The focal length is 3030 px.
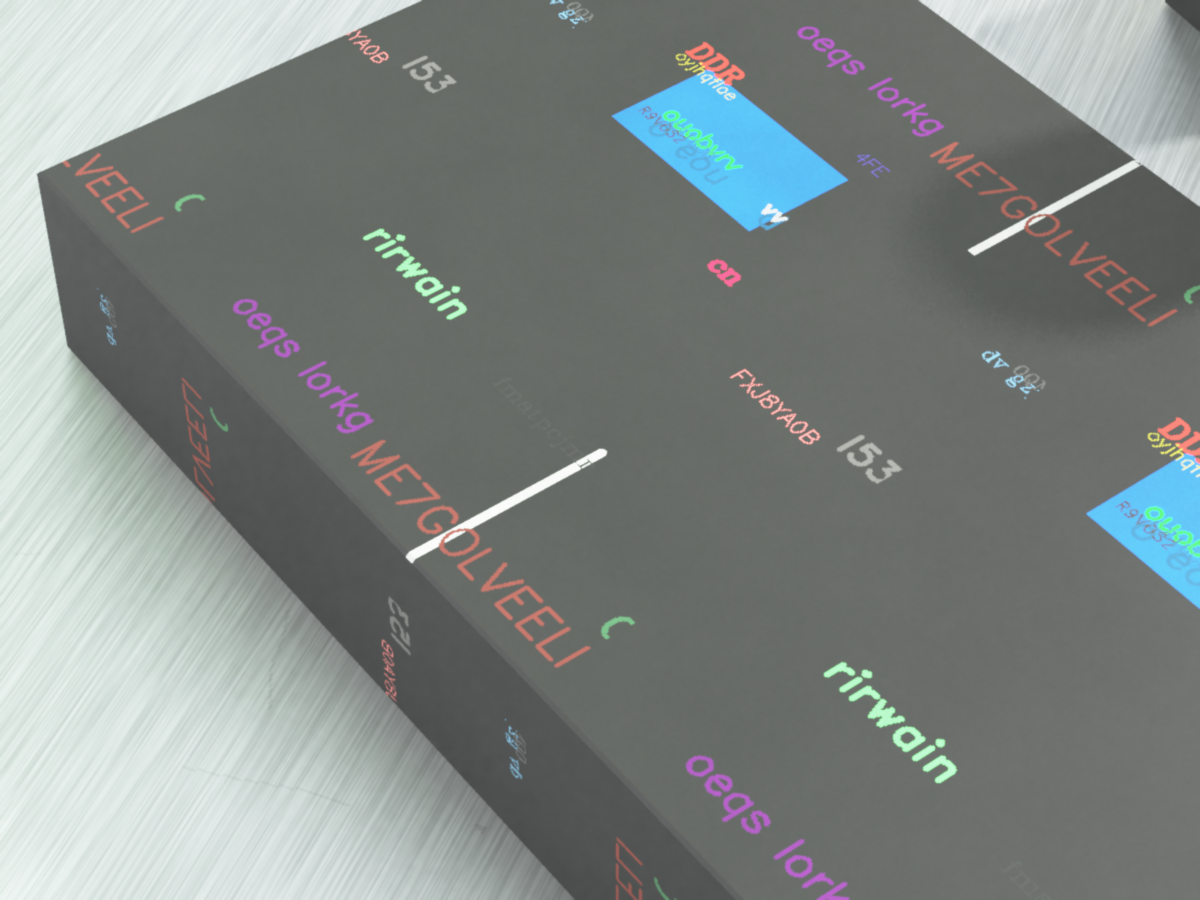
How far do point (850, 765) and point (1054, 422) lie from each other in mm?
99

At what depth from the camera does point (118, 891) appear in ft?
1.956

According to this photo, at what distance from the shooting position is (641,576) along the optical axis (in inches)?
22.89

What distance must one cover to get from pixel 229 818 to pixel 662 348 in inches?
5.13

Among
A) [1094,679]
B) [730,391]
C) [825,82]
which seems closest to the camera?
[1094,679]

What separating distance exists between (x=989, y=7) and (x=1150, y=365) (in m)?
0.199

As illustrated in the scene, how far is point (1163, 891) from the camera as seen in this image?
529mm

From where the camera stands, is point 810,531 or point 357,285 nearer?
point 810,531

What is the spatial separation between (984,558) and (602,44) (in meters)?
0.176

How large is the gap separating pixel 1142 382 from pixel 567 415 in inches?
4.64

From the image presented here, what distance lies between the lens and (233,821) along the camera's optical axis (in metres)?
0.608

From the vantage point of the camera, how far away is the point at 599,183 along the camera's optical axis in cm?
66.2

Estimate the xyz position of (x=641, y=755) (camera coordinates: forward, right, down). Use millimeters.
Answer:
(551, 8, 56)

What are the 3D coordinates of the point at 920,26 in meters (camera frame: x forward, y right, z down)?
(0.701, 0.074, -0.098)

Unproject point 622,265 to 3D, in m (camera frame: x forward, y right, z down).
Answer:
(0.644, 0.005, -0.039)

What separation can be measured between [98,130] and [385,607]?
207 mm

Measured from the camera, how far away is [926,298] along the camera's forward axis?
0.636 m

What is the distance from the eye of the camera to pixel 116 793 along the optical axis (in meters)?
0.613

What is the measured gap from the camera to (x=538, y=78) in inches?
27.09

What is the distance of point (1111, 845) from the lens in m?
0.536

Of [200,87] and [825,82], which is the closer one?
[825,82]

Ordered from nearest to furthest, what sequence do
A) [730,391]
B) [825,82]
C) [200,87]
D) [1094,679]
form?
[1094,679], [730,391], [825,82], [200,87]

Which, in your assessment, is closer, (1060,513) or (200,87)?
(1060,513)
